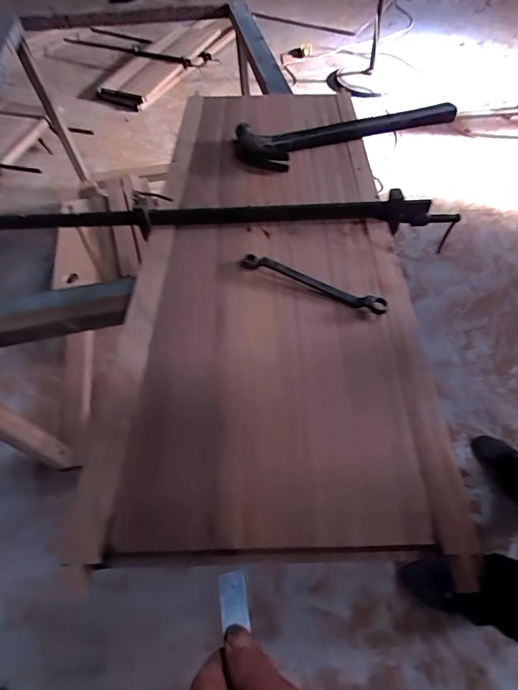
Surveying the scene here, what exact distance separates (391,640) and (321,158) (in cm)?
106.5

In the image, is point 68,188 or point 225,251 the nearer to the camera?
point 225,251

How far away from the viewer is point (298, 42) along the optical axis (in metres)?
2.28

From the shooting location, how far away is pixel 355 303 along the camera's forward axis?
1.498 feet

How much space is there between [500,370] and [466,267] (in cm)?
43.4

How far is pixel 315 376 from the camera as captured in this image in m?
0.43

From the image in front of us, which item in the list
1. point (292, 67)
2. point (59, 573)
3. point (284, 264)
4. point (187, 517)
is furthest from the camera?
point (292, 67)

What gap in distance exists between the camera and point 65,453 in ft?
3.04

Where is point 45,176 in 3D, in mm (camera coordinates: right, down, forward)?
(-863, -688, 1583)

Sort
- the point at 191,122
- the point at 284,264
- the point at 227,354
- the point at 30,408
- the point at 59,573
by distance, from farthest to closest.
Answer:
the point at 30,408 > the point at 59,573 > the point at 191,122 > the point at 284,264 > the point at 227,354

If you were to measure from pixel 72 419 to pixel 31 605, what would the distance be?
1.478 ft

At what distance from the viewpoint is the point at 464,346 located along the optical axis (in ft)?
4.10

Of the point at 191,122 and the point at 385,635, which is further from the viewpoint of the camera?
the point at 385,635

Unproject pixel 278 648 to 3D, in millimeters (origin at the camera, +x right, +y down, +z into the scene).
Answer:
(46, 687, 908)

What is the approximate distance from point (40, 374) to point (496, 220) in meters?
1.79

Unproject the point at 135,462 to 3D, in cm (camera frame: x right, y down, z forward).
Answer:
(-11.4, 10.9, 37.4)

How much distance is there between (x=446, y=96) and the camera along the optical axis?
2.12m

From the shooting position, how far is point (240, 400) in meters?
0.42

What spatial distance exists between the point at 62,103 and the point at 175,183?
5.372 ft

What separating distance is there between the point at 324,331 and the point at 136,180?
1291 mm

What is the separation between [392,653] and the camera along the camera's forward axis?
903 millimetres

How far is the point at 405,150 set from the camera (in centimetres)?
171.8

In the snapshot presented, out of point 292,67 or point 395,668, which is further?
point 292,67
